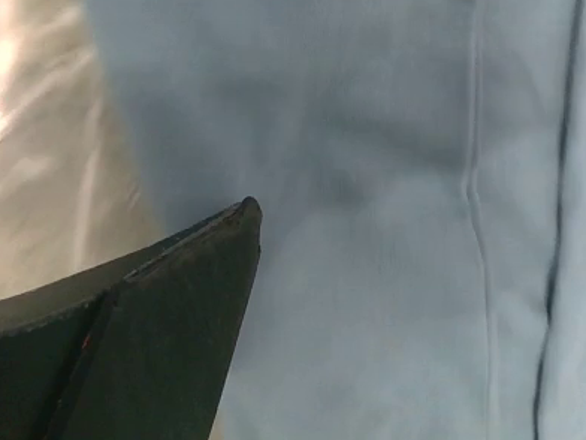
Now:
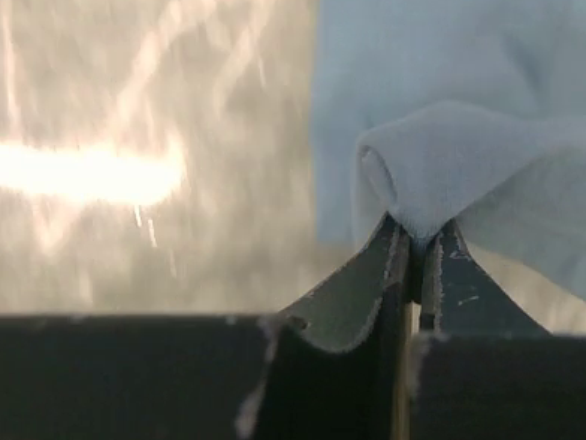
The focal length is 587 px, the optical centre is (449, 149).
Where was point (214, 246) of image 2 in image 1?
hidden
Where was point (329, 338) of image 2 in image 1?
on the gripper
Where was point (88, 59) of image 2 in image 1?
out of view
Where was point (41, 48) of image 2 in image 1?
out of view
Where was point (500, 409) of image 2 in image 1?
on the gripper
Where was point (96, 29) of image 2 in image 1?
out of view
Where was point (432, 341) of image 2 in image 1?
on the gripper
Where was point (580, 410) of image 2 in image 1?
on the gripper
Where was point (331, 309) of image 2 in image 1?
on the gripper
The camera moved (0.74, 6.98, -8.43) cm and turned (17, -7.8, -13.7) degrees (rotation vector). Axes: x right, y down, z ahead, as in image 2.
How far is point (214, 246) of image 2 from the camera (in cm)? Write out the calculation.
Same point in image 1: hidden, so can't triangulate
Depth ≈ 25.2 cm
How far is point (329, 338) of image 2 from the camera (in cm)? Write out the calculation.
Same point in image 1: it moves with the camera, so can't triangulate
Depth ≈ 7.0 cm
